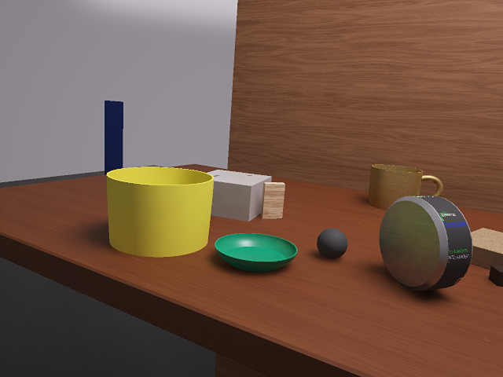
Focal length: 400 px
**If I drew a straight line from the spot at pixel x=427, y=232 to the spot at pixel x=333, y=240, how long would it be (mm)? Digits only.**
99

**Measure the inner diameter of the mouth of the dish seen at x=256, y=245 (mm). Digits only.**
81

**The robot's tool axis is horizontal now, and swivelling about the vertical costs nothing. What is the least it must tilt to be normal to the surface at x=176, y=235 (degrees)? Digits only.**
3

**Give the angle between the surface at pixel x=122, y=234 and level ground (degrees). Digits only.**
87

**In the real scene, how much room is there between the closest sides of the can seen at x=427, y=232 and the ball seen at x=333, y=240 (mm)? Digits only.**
34

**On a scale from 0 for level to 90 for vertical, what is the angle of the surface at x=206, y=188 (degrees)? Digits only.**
88

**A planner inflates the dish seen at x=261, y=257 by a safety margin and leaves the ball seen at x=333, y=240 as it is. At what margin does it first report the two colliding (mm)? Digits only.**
28

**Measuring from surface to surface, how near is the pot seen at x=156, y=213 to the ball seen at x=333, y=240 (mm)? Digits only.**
119

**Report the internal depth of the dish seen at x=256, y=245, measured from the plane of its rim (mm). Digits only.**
12

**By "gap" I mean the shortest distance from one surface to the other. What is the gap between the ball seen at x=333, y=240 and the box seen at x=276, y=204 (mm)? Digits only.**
135

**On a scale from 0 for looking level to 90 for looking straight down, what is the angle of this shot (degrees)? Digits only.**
11

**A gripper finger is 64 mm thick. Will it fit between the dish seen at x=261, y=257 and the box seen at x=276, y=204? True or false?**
True.

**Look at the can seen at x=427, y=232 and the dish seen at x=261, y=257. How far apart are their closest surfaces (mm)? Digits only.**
81

